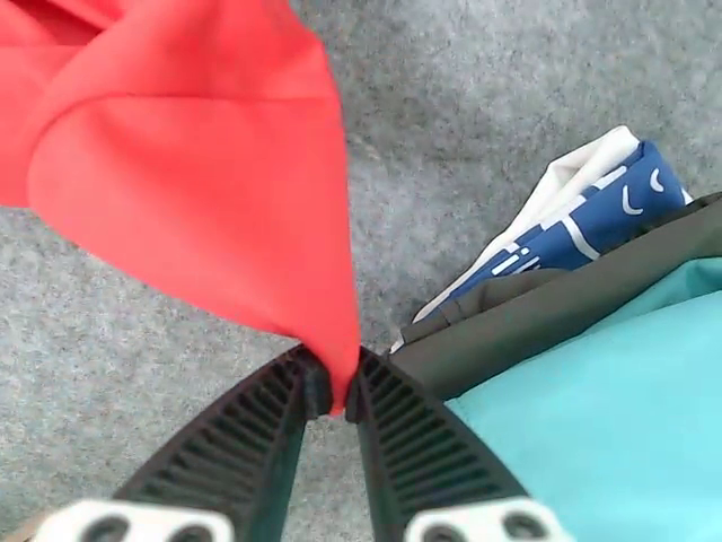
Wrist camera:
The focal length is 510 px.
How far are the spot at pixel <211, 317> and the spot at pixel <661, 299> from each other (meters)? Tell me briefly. Roughly 0.197 meters.
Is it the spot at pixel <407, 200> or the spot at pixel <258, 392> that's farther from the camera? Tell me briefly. The spot at pixel <407, 200> sits farther back.
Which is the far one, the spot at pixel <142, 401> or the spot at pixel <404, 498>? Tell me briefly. The spot at pixel <142, 401> sits farther back.
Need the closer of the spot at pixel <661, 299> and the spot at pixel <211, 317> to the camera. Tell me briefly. the spot at pixel <661, 299>
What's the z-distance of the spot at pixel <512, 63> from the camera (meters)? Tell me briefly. It's roughly 0.227 meters from the lens.
